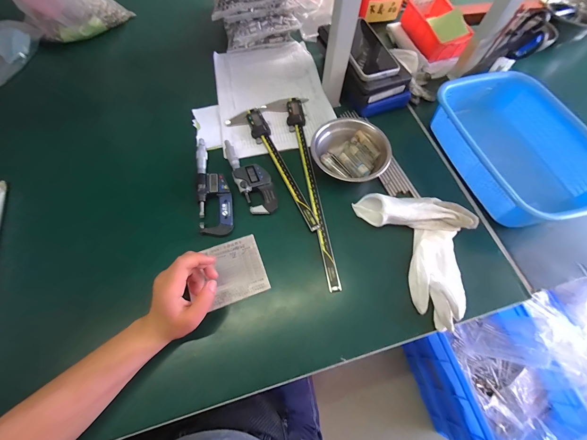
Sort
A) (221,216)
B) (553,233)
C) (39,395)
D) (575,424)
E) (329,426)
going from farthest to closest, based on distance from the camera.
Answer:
(329,426) → (575,424) → (553,233) → (221,216) → (39,395)

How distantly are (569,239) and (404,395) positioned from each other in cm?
71.5

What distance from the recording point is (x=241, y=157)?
46.9 centimetres

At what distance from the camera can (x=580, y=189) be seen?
0.428m

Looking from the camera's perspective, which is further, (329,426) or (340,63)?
(329,426)

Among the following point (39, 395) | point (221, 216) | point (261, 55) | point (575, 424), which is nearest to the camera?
point (39, 395)

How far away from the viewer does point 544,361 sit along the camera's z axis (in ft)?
2.182

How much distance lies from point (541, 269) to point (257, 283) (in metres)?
0.438

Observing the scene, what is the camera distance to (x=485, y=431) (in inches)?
25.76

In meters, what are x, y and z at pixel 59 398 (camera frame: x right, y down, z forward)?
(-0.239, 0.182, 0.269)

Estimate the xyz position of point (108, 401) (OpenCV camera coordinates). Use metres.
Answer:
(-0.209, 0.204, 0.297)

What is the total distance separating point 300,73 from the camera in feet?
1.845

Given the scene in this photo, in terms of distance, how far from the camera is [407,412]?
0.863 metres

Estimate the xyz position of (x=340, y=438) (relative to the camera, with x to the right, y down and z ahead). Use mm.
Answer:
(154, 714, 859)

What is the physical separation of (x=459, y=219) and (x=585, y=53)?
2.460 feet

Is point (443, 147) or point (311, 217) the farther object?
point (443, 147)

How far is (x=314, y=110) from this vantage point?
0.516m

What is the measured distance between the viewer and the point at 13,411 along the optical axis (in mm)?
263

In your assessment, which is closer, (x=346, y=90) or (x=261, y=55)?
(x=346, y=90)

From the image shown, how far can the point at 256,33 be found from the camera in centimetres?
55.9

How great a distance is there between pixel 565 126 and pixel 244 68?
0.598 m

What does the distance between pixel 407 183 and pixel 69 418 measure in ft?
1.745

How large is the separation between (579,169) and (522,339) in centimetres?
52.3
